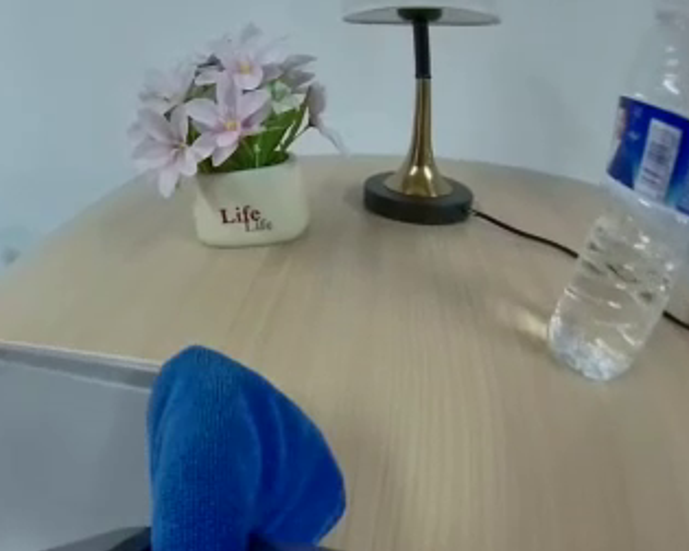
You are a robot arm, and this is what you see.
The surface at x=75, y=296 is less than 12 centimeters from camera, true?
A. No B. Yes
A
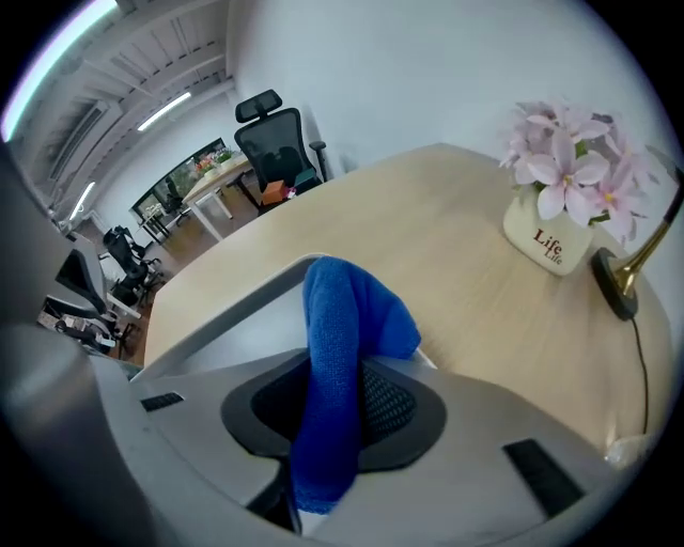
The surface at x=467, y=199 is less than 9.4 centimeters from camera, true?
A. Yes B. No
B
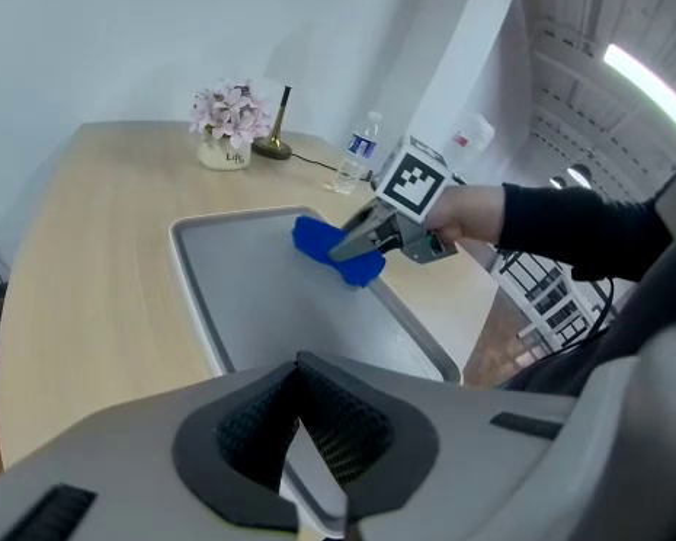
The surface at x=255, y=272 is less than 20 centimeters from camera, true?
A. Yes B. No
B
